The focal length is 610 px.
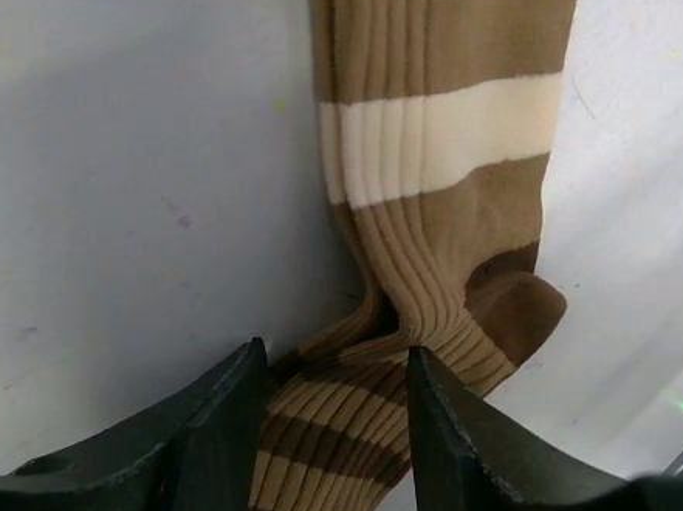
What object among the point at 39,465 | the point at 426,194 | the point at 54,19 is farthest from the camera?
the point at 426,194

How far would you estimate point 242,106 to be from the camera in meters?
0.124

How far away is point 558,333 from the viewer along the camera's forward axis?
9.14 inches

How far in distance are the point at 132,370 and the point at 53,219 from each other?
39 millimetres

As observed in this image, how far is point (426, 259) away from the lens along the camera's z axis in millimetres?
152

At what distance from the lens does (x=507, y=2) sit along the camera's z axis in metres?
0.145

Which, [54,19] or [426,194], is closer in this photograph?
[54,19]

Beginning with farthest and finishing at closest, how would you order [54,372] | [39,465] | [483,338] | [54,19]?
[483,338] > [54,372] > [54,19] > [39,465]

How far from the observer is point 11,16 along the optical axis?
9.7 cm

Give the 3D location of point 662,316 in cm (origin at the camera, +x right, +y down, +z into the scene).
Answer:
(15.3, 2.9, 28.2)

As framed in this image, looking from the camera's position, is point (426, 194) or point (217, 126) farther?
point (426, 194)

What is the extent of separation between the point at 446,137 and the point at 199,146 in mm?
58

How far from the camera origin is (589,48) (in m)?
0.179

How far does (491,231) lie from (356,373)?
55 millimetres

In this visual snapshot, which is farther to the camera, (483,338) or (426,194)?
(483,338)

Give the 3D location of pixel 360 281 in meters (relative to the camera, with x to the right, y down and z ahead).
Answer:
(0.005, 0.007, 0.162)

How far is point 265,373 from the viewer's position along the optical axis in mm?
150

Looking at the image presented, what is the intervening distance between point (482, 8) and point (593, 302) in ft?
0.466

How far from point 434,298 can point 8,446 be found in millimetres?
101

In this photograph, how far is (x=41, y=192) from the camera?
10.9cm

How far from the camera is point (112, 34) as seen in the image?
10.6 cm

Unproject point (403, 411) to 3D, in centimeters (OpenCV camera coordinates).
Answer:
(1.8, 4.6, 17.5)

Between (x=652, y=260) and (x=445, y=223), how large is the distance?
0.482 ft
